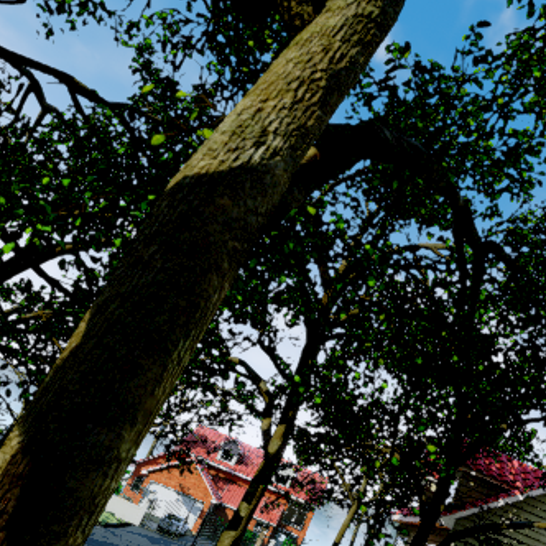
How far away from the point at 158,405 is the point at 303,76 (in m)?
2.38

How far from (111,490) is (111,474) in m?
0.11

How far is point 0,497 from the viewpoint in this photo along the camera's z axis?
2636 mm

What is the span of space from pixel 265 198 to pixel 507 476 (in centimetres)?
1718

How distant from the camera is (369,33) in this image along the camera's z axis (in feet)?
14.1

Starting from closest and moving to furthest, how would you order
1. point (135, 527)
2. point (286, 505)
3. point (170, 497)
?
point (135, 527) → point (170, 497) → point (286, 505)

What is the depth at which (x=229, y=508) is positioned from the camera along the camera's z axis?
49.1 metres

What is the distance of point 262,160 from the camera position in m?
3.49

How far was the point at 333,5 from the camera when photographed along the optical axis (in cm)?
430

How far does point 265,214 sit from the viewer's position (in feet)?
11.8

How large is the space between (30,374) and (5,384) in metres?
31.4

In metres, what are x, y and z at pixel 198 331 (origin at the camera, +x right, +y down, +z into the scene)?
(-0.41, 0.37, 3.24)

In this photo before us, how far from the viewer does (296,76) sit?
3.84 metres

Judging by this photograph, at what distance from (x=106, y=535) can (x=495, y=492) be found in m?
22.9

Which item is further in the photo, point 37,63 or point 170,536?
point 170,536

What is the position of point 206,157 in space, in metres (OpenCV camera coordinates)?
(-0.36, -0.67, 3.46)

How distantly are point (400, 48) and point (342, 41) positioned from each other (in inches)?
219

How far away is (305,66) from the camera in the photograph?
389 cm

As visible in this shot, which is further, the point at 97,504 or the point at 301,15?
the point at 301,15

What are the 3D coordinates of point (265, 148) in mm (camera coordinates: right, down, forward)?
(-8, -752, 3515)

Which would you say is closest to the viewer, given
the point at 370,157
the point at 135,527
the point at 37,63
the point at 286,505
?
the point at 370,157

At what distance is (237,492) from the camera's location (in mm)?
50856
